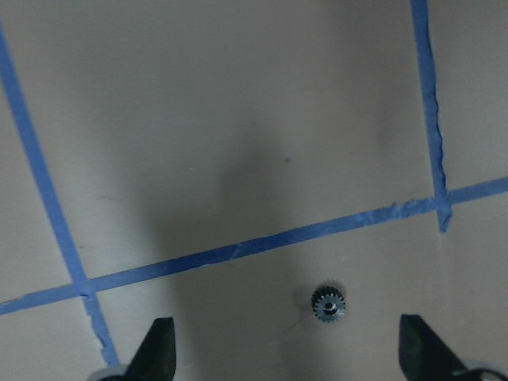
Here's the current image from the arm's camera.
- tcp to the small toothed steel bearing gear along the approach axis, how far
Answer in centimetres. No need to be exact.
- 9 centimetres
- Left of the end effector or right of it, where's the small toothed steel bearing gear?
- right
